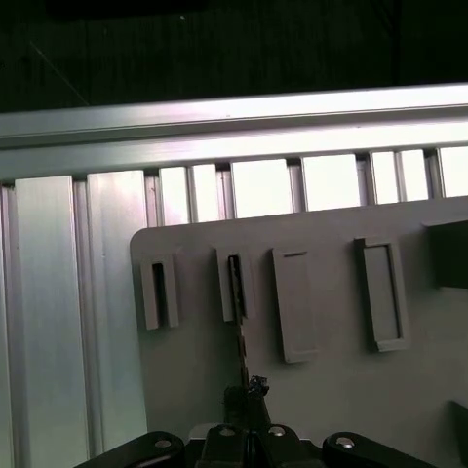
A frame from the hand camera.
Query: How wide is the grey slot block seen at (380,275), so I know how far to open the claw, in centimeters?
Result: Approx. 2.0 centimeters.
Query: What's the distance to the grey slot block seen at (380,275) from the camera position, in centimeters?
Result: Approx. 19.7 centimeters.
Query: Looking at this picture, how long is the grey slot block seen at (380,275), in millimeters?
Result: Approx. 56 millimeters.
